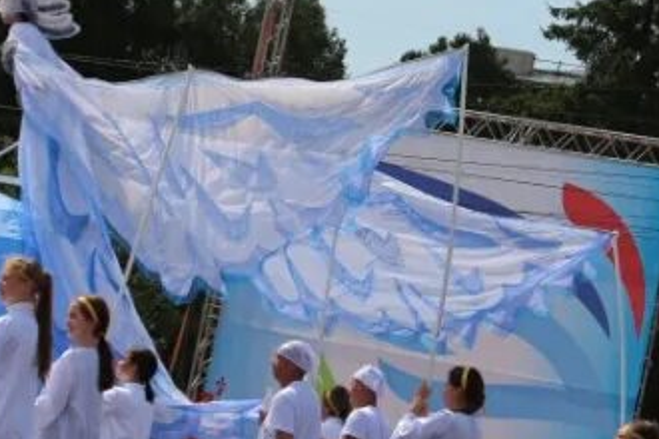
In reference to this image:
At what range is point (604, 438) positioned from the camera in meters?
27.1

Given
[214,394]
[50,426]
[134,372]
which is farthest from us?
[214,394]

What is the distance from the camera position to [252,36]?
66.0 m

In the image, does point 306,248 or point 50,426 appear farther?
point 306,248

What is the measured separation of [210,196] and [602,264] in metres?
12.5

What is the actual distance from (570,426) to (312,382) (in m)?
12.4

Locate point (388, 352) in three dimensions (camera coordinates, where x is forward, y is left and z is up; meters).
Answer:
(27.76, -0.71, -1.60)

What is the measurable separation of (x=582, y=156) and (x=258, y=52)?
4.25 metres

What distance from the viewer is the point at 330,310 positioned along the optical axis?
18.2 m

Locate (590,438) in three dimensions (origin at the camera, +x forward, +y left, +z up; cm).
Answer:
(2718, -308, -258)

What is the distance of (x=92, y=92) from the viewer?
16189mm

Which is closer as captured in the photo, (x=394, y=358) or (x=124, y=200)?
(x=124, y=200)

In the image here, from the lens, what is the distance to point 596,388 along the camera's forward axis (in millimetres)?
27410

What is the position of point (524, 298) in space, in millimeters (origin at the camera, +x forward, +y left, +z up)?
(19354, -1637, -663)

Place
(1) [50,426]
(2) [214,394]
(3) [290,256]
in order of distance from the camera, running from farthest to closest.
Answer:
1. (2) [214,394]
2. (3) [290,256]
3. (1) [50,426]

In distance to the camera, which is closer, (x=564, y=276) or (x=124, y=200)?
(x=124, y=200)

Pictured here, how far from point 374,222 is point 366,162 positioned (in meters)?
2.89

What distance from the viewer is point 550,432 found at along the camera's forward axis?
27.3m

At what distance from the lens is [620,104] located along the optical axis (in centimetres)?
5521

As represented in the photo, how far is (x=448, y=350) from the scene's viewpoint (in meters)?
22.1

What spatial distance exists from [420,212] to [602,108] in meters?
36.5

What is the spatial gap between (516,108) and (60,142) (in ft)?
139

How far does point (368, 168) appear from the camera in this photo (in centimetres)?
1639
